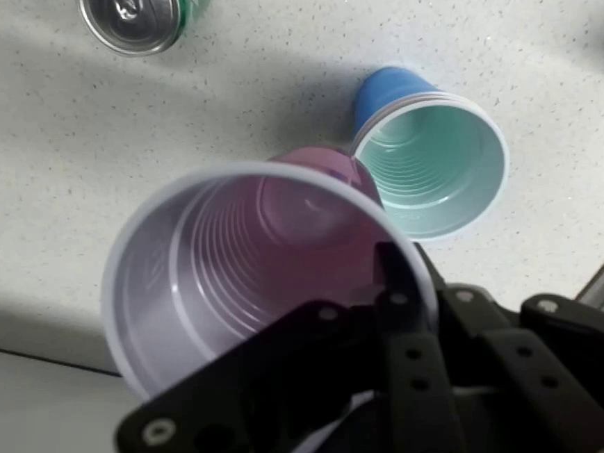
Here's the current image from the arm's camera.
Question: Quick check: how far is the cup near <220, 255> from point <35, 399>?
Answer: About 45.0 centimeters.

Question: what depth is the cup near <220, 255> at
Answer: About 20.6 centimeters.

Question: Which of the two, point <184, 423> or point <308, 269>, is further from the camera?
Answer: Point <308, 269>.

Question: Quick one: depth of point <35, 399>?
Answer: About 54.0 centimeters.

